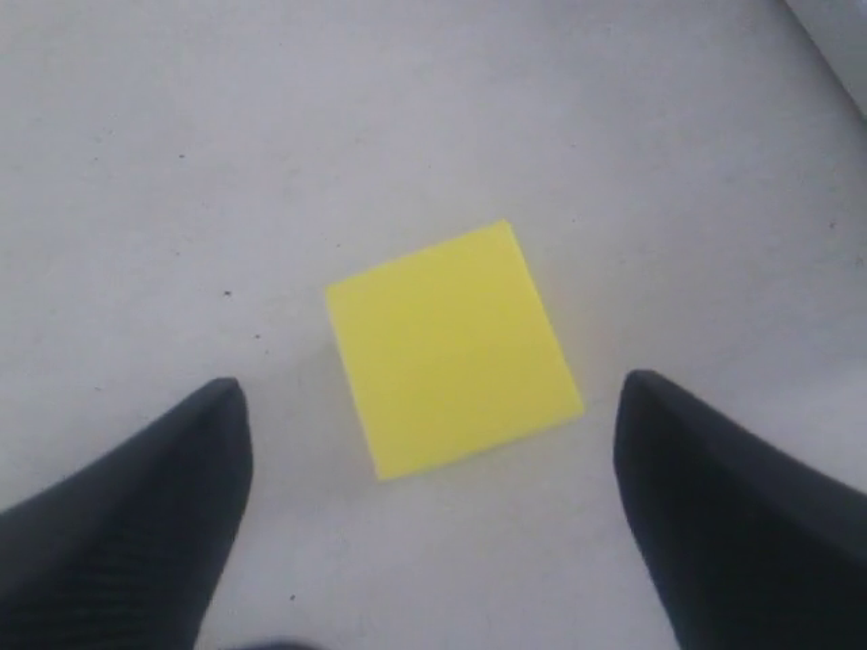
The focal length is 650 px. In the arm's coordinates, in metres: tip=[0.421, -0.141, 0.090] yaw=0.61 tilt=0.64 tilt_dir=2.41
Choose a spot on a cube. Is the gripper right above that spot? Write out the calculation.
Cube: pixel (450, 347)
Going straight down, the gripper lands at: (455, 457)
Gap right in the image ≈ -0.002 m
Gap up in the image ≈ 0.031 m
Image right, in the arm's axes = (cos(yaw), sin(yaw)) = (cos(0.61), sin(0.61)) = (0.820, 0.573)
Image up, in the arm's axes = (-sin(yaw), cos(yaw)) = (-0.573, 0.820)
Move = gap right × image right + gap up × image up = -0.002 × (0.820, 0.573) + 0.031 × (-0.573, 0.820) = (-0.019, 0.024) m
Target = tip + move = (0.421, -0.141) + (-0.019, 0.024) = (0.402, -0.117) m
Length of the move = √((-0.019)² + 0.024²) = 0.031 m
Lined up (within 0.02 m)? 0.031 ≥ 0.02, so no
